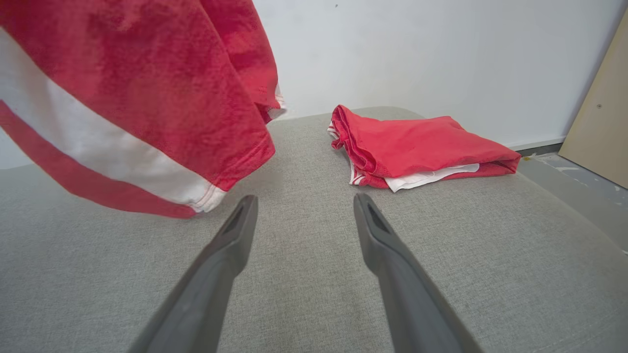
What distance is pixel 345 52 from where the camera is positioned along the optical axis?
1.963ft

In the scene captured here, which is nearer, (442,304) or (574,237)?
(442,304)

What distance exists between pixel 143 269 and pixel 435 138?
13.80 inches

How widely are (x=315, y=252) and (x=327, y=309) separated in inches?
2.01

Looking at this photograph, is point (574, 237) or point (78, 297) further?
point (574, 237)

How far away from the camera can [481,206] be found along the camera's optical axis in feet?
0.805

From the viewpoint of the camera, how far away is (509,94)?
72.8 centimetres

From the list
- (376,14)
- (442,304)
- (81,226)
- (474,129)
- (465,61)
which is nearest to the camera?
(442,304)

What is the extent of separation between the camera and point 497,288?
0.183 m

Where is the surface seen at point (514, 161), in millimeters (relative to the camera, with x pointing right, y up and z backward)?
(243, 41, -285)

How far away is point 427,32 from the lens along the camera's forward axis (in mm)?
603

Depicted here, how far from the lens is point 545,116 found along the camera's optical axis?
0.791m

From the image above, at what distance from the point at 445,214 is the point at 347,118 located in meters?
0.169

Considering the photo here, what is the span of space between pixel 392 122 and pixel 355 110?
0.216 m

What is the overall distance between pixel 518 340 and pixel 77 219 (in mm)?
431

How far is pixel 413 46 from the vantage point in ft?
2.017

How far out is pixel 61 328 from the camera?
0.578ft

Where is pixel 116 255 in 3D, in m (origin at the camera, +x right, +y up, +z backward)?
(-0.190, -0.058, -0.224)

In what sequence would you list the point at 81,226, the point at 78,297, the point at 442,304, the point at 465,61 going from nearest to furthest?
the point at 442,304 < the point at 78,297 < the point at 81,226 < the point at 465,61

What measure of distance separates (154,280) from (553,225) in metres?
0.376

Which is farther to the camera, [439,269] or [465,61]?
[465,61]

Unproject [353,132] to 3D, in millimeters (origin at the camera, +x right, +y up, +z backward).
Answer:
(49, 79, -300)

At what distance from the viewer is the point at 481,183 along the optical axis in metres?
0.274
